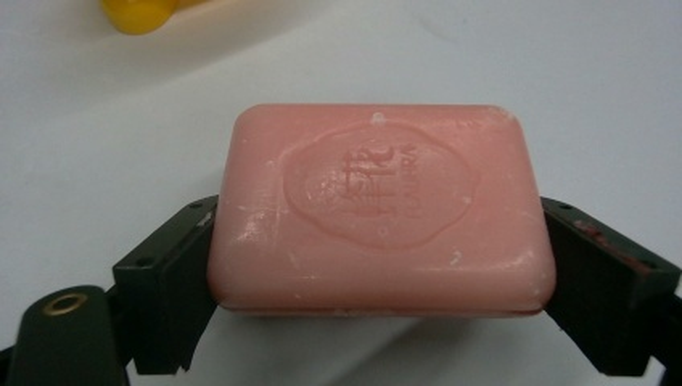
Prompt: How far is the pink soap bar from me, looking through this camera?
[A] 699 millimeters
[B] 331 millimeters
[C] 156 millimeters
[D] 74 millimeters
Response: D

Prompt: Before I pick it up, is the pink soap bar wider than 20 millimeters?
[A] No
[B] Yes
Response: B

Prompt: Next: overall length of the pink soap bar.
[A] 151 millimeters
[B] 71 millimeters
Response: B

